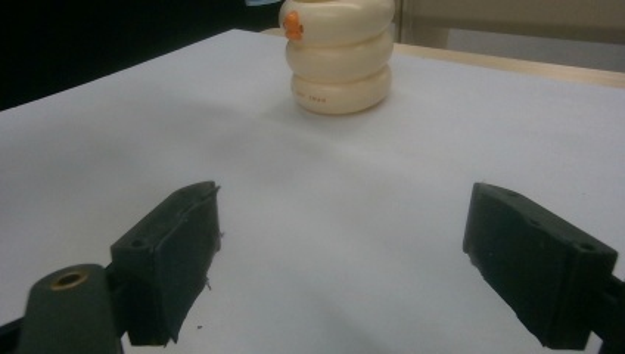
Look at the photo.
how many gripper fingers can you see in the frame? two
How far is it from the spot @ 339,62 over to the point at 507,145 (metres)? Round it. 0.15
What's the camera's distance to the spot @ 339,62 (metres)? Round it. 0.27
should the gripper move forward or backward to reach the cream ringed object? forward
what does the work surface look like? It's a flat, plain white tabletop with a light wood-colored edge at the back.
